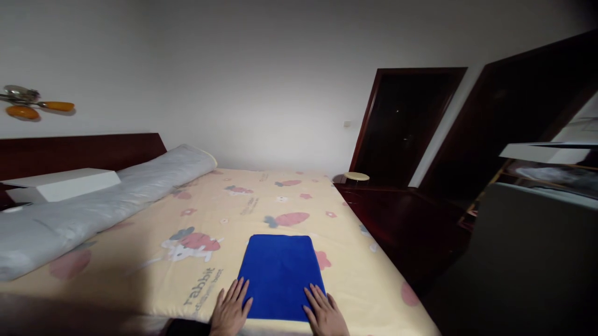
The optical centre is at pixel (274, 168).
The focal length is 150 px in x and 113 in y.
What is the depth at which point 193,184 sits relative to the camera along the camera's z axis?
1.418 meters

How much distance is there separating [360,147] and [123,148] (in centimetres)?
272.4

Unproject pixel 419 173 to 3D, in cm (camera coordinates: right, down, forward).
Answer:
(245.7, 12.4, 246.9)

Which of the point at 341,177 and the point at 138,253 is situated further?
the point at 341,177

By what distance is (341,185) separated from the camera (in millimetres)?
2457

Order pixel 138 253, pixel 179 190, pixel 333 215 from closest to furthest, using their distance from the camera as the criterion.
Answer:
1. pixel 138 253
2. pixel 333 215
3. pixel 179 190

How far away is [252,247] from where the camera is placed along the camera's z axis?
0.679 metres

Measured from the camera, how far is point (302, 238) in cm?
72.6

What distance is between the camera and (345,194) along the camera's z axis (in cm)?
223.0

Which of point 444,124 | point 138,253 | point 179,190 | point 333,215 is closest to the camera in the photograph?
point 138,253

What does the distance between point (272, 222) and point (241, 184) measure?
0.639m

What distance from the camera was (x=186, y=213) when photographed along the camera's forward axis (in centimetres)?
95.1

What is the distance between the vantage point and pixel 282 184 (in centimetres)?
139.8

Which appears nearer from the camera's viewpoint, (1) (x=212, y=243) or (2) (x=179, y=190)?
(1) (x=212, y=243)

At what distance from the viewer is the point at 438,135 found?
81.15 inches

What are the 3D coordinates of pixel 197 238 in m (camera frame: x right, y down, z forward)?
(-0.388, 0.477, 0.733)

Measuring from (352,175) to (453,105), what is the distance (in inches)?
64.47

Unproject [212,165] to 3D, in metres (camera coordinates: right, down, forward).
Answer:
(-0.741, -0.025, 1.738)

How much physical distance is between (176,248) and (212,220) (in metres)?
0.228

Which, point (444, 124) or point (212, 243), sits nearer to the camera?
point (212, 243)

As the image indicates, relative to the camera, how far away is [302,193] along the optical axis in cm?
122.2

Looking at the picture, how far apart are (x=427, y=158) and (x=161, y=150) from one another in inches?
150.21

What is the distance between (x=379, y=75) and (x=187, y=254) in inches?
102.66
